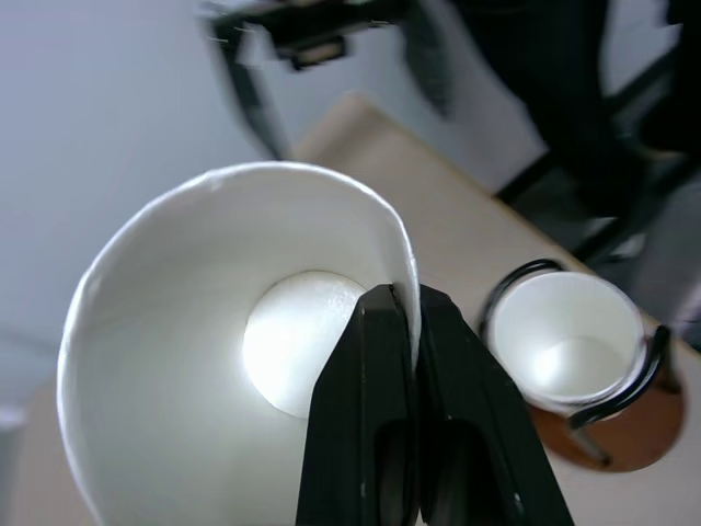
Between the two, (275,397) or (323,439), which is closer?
(323,439)

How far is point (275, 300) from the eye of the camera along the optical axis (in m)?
0.139

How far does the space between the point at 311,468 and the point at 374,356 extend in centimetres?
1.9

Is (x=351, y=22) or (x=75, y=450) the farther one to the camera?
(x=351, y=22)

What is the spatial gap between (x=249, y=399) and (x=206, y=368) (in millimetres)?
18

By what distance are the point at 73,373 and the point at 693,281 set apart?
0.522m

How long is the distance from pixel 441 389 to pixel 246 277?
82 millimetres

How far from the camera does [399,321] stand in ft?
0.242

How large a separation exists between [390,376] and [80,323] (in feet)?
0.165

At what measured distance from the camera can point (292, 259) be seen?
0.430ft

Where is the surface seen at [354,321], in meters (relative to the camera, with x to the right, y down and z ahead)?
(0.000, 0.010, 0.076)

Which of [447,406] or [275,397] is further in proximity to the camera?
[275,397]

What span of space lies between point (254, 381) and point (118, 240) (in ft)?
0.257

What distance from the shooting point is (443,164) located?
0.473 m

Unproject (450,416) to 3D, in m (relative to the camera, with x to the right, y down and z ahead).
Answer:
(0.014, 0.021, 0.059)

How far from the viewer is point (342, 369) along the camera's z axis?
66 mm

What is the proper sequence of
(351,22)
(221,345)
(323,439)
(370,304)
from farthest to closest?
(351,22) → (221,345) → (370,304) → (323,439)

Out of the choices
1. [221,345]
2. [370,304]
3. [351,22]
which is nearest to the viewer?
[370,304]

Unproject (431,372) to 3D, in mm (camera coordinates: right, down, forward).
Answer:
(12, 16, 65)

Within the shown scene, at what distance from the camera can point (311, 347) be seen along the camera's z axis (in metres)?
0.135

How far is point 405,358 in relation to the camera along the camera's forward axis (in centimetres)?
6.7

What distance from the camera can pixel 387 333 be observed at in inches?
2.79

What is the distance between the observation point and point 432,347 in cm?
6.8
